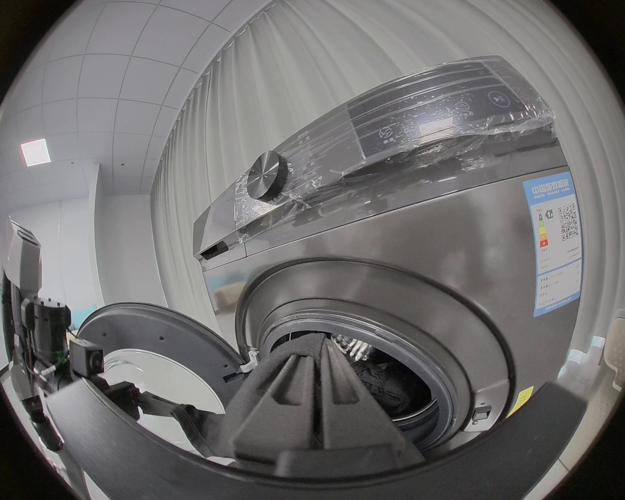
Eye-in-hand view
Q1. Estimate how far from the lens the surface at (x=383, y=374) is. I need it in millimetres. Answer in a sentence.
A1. It's about 331 millimetres away.

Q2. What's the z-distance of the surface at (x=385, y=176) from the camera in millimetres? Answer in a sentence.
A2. It's about 124 millimetres away.

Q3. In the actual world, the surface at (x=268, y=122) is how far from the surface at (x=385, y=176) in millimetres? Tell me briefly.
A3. Roughly 906 millimetres in a straight line.

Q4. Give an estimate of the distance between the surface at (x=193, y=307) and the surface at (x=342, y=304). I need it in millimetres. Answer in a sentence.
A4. My estimate is 2085 millimetres.

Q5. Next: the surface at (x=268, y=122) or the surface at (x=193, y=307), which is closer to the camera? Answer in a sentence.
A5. I'd say the surface at (x=268, y=122).

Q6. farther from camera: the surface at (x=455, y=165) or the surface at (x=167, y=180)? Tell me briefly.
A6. Looks like the surface at (x=167, y=180).

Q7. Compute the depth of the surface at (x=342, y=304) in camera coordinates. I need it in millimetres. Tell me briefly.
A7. Somewhere near 176 millimetres.

